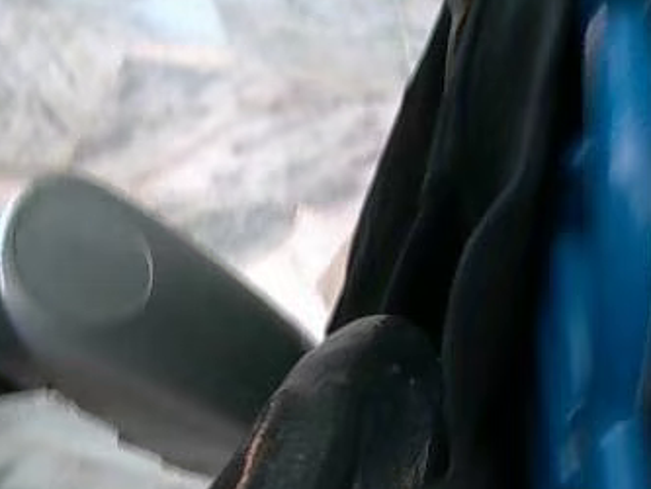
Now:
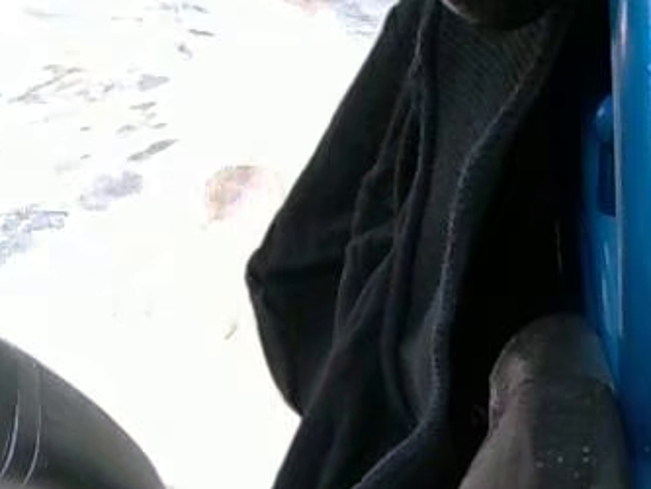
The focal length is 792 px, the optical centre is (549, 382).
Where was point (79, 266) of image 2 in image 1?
[302, 253]
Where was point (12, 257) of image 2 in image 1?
[250, 240]
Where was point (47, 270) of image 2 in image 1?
[277, 254]
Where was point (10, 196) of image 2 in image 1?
[254, 188]
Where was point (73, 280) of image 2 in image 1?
[297, 265]
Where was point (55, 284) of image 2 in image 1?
[282, 267]
